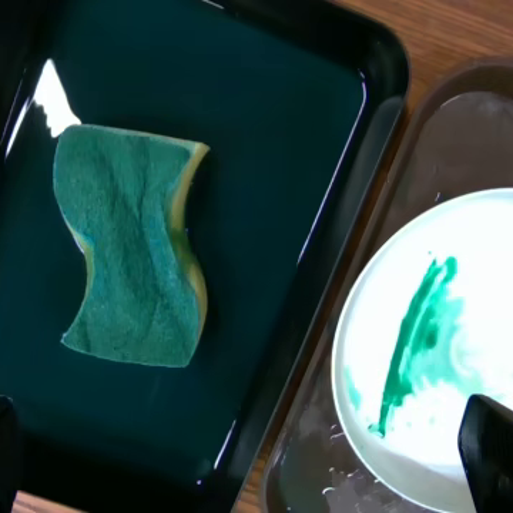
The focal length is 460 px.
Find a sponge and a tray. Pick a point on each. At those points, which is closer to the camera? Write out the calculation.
Sponge: at (124, 170), depth ≈ 21.6 cm
Tray: at (223, 73), depth ≈ 24.3 cm
Depths: 21.6 < 24.3
Closer: sponge
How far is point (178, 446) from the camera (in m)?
0.267
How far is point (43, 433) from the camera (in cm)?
26.1
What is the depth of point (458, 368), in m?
0.269
